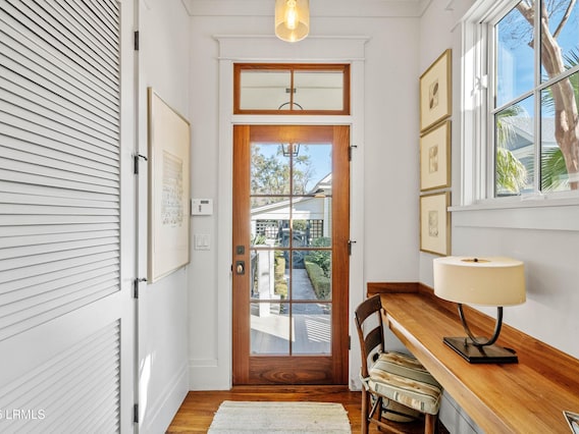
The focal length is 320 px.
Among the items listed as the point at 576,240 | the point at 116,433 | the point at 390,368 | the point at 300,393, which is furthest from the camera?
the point at 300,393

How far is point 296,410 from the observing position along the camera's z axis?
6.92 ft

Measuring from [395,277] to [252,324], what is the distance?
1.15 metres

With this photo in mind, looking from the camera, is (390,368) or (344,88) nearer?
(390,368)

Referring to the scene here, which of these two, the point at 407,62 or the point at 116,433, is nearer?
the point at 116,433

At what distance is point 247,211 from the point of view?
2420 millimetres

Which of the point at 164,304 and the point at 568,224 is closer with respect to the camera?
the point at 568,224

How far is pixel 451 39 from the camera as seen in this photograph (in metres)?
1.94

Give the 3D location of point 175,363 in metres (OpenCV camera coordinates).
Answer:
(-0.77, 0.99, 2.15)

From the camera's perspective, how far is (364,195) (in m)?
2.41

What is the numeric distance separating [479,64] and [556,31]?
19.2 inches

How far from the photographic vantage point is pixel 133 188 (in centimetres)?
153

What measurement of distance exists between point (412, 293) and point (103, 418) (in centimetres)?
201

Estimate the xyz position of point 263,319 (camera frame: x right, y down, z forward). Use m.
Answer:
(-0.20, 0.79, 2.44)

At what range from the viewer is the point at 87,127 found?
118 cm

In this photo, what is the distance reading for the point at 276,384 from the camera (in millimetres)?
2401

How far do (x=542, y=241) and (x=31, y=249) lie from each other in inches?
69.1

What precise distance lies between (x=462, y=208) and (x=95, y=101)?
183 centimetres

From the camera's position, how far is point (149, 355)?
1733 mm

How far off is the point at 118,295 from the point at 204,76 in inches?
67.9

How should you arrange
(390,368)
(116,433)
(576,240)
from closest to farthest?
(576,240) → (116,433) → (390,368)

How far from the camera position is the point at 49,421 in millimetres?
984

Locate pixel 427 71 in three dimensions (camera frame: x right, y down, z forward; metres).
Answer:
(0.97, -1.02, 2.23)
